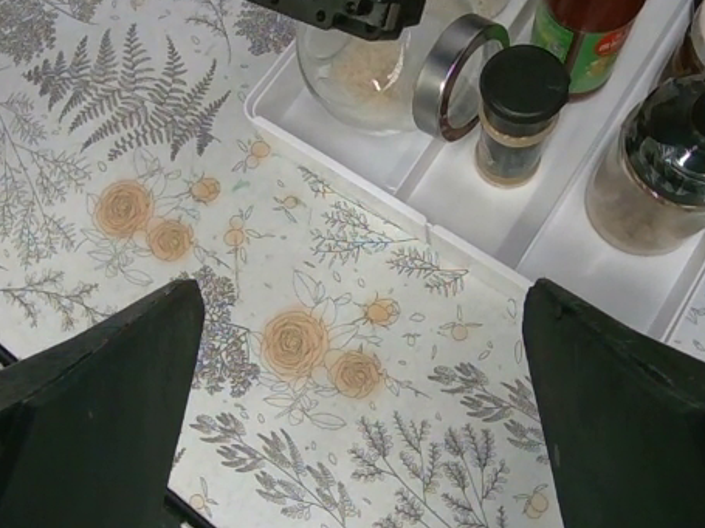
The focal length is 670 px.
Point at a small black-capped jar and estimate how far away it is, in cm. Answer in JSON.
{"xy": [522, 79], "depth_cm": 31.4}
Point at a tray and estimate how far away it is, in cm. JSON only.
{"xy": [518, 229], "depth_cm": 40.0}
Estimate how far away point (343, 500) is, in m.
0.371
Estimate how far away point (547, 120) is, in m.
0.314
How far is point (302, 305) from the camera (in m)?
0.406
